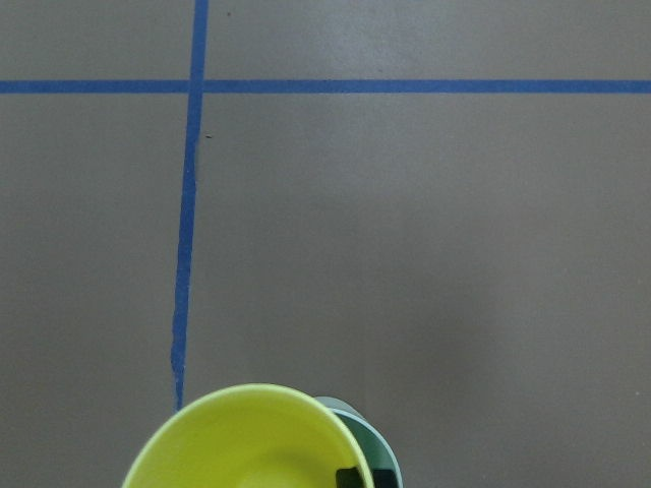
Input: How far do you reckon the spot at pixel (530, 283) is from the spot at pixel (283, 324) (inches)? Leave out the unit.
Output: 6.7
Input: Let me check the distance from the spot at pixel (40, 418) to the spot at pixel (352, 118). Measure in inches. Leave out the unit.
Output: 11.6
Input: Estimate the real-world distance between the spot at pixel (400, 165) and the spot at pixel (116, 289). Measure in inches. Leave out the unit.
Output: 8.5
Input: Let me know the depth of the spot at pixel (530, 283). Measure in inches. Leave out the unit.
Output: 12.6
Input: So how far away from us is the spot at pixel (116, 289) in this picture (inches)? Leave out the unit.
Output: 12.7
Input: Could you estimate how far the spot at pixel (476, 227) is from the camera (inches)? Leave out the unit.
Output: 12.8
